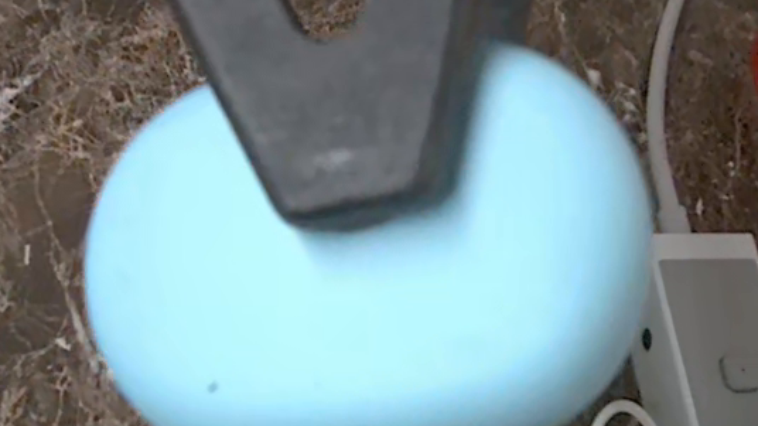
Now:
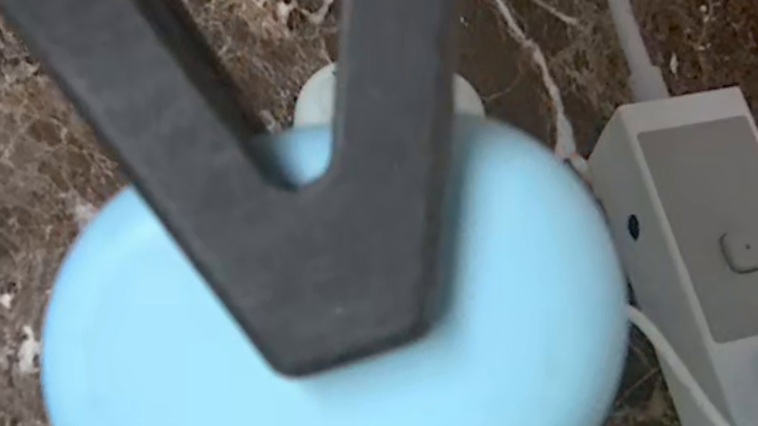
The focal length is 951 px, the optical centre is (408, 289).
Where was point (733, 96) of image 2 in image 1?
[747, 241]
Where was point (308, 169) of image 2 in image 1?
moved
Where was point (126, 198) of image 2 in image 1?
moved
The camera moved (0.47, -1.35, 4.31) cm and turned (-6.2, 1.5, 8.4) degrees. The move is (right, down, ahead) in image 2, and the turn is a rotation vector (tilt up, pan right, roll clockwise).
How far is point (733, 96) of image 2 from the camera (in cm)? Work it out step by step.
Same point in image 1: (747, 241)
Lens distortion: small, but non-square pixels can throw off triangulation
Depth by eye ≈ 29.7 cm
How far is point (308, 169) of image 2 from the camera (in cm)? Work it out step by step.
Same point in image 1: it moved, so can't triangulate
Depth by eye ≈ 8.7 cm
